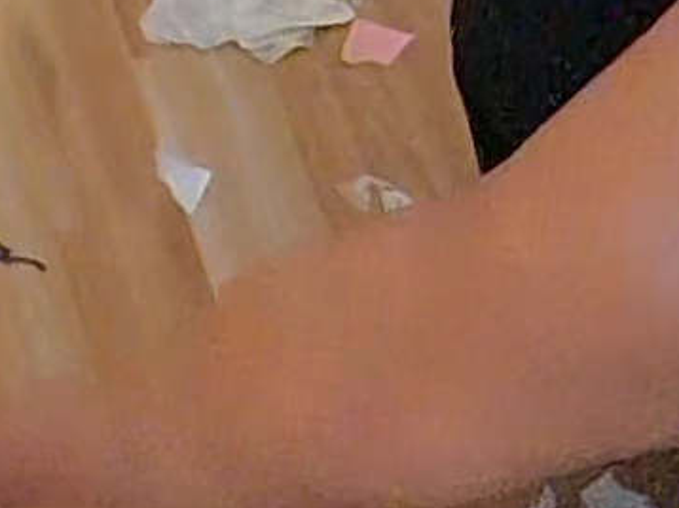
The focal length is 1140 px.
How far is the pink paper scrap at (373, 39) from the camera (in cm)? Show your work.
Opposite edges: (344, 40), (412, 40)
Actual size: about 4.3 cm
Size in the image = 412 - 344 = 68 px
Distance from the camera = focal length * actual size / size in the image = 1140 * 4.3 / 68 = 72.1 cm
